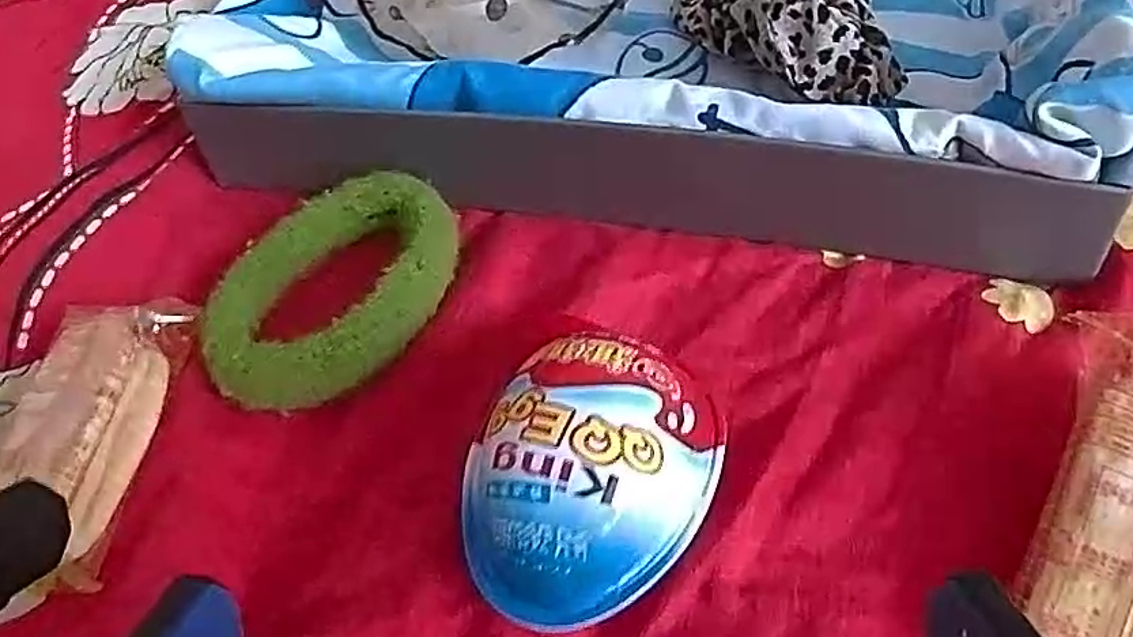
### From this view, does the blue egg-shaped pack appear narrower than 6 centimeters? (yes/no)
yes

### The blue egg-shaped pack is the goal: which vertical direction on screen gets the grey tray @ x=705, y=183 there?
down

